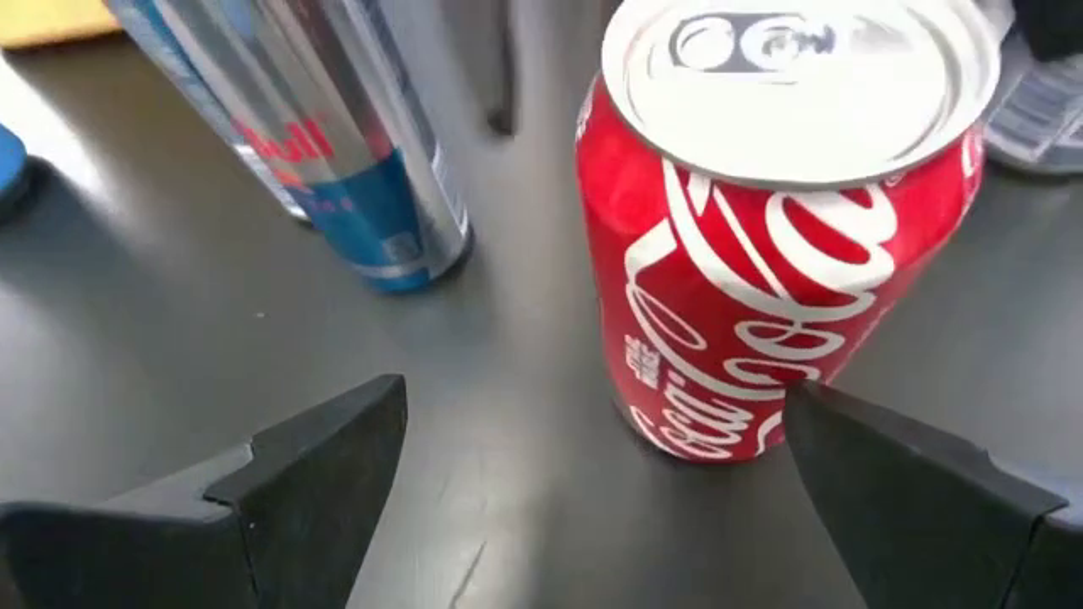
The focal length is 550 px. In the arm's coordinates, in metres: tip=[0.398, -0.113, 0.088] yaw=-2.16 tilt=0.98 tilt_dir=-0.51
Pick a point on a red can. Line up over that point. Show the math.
Red can: pixel (770, 220)
Spot straight below the gripper: (609, 509)
Offset right in the image ≈ 0.026 m
Offset up in the image ≈ 0.005 m
Image right, in the arm's axes = (cos(yaw), sin(yaw)) = (cos(-2.16), sin(-2.16)) = (-0.556, -0.831)
Image up, in the arm's axes = (-sin(yaw), cos(yaw)) = (0.831, -0.556)
Move = offset right × image right + offset up × image up = 0.026 × (-0.556, -0.831) + 0.005 × (0.831, -0.556) = (-0.010, -0.024) m
New position = tip + move = (0.398, -0.113) + (-0.010, -0.024) = (0.388, -0.137) m
Length of the move = √((-0.010)² + (-0.024)²) = 0.026 m
Lined up before the move (within 0.02 m)? 0.026 ≥ 0.02, so no
